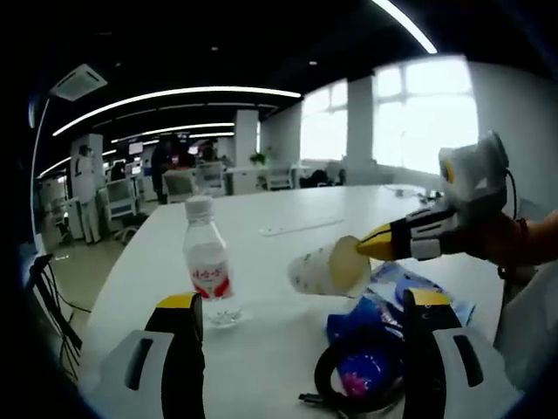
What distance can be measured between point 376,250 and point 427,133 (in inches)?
100.43

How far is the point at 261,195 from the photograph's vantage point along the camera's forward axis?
1.014 m

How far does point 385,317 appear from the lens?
0.727 feet

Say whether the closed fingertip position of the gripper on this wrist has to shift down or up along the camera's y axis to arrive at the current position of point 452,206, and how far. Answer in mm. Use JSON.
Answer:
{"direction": "up", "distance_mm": 59}

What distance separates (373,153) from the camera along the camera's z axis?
8.781 ft

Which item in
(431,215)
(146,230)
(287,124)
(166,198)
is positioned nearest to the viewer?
(431,215)

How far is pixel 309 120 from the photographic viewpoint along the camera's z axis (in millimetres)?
3988

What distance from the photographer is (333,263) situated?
18.6 centimetres

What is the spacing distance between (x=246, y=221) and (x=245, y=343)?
0.471 meters

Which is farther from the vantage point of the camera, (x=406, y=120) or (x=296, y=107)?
(x=296, y=107)

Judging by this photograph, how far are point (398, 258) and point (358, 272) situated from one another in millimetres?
48

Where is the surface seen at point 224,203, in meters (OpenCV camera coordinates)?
(-0.353, -0.053, 0.844)

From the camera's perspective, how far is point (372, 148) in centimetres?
266.3

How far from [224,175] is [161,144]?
1.227 metres

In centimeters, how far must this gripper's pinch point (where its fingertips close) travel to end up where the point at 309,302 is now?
17.4

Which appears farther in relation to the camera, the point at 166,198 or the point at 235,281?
the point at 166,198

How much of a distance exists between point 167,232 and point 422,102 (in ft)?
9.514

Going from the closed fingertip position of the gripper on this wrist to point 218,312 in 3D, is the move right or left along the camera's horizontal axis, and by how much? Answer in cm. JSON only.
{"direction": "left", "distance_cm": 9.9}

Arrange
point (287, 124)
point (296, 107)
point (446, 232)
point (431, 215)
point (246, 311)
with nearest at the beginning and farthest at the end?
point (446, 232) < point (431, 215) < point (246, 311) < point (296, 107) < point (287, 124)

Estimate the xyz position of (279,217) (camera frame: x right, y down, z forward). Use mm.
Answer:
(-66, 10, 668)

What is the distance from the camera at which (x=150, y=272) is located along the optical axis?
29.7 cm

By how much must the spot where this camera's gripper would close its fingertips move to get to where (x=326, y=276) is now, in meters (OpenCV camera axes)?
(0.032, 0.013, 0.060)

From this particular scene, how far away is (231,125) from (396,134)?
495.4 cm

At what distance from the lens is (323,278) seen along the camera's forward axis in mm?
189

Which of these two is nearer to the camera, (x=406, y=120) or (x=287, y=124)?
(x=406, y=120)

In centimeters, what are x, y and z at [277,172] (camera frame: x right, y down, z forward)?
(-37.6, -79.3, 339.3)

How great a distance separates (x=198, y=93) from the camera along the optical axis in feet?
11.130
